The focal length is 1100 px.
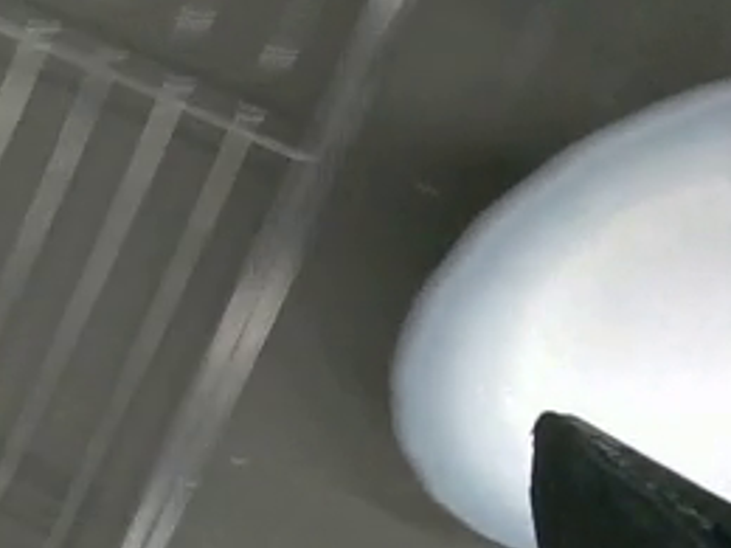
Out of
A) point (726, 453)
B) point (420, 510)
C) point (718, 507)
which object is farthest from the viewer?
point (420, 510)

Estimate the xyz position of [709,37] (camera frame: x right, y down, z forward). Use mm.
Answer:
(128, -89, 439)

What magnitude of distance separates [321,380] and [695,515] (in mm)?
332

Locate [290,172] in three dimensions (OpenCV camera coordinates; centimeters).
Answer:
(-3.1, -4.0, 44.0)

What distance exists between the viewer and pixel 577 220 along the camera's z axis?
1.033ft

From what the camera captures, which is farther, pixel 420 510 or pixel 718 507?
pixel 420 510

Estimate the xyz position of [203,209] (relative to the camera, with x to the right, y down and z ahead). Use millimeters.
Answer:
(-66, -26, 440)

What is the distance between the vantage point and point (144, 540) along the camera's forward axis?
0.43 metres

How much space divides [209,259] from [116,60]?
9.1 centimetres

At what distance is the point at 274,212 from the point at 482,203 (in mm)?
81

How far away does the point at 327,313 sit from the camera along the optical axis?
0.44 meters

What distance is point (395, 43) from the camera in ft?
1.45

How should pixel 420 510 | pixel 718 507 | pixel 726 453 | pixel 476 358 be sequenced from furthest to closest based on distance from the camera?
pixel 420 510
pixel 726 453
pixel 476 358
pixel 718 507

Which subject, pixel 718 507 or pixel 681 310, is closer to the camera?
pixel 718 507

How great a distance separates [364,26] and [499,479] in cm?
18.5

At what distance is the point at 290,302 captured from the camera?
438 mm

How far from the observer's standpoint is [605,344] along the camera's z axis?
1.162 feet

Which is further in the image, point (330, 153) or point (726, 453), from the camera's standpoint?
point (330, 153)

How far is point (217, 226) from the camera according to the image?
1.441 feet

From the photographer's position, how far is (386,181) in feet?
1.44

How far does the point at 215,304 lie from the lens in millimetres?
438

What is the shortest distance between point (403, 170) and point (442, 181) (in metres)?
0.02

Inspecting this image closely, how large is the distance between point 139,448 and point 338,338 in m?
0.09
